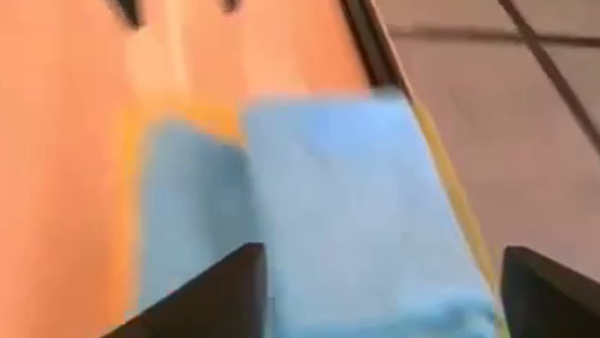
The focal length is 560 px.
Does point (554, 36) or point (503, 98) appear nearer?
point (503, 98)

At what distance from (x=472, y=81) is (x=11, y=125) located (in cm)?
176.2

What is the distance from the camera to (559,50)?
2149mm

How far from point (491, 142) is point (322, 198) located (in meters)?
1.571

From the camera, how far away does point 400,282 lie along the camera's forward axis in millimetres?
261

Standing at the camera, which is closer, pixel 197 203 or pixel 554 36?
pixel 197 203

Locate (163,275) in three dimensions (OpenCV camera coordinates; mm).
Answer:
(-68, 53, 278)

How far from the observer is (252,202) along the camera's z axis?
295 millimetres

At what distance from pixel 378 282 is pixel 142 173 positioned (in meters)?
0.152

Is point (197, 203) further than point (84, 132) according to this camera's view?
No

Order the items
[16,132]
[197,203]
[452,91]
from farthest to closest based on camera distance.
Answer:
[452,91]
[16,132]
[197,203]

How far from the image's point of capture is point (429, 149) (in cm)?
34.6

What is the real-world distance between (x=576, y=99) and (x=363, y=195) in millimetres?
1959

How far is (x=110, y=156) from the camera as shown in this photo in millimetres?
358

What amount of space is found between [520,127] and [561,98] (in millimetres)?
282

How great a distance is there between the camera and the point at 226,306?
0.083 metres

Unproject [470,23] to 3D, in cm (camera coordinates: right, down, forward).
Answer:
(66.9, -56.9, 214.8)

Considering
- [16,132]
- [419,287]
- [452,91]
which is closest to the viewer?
[419,287]

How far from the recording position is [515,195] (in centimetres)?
160.9

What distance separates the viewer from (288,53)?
457 millimetres

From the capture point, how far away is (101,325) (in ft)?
0.952

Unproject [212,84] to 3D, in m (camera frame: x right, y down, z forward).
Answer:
(-0.064, -0.062, 0.417)

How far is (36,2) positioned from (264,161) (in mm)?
257
